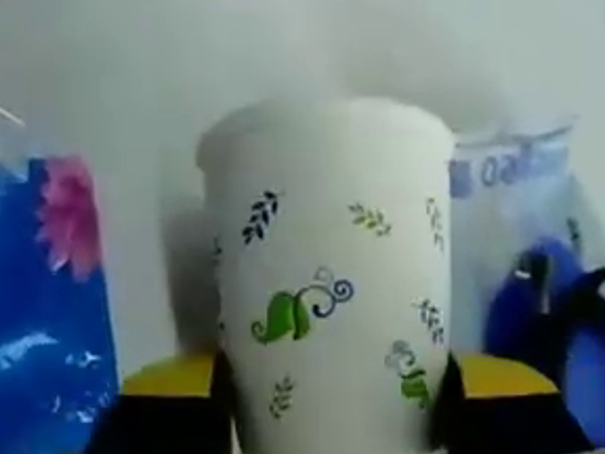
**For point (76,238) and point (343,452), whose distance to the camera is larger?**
Point (76,238).

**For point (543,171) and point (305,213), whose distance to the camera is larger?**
Point (543,171).

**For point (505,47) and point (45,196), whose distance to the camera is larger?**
Point (505,47).

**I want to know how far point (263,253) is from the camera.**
About 91 millimeters.

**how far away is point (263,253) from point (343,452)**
About 45 millimeters.

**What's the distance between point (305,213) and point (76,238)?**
About 70 millimeters.

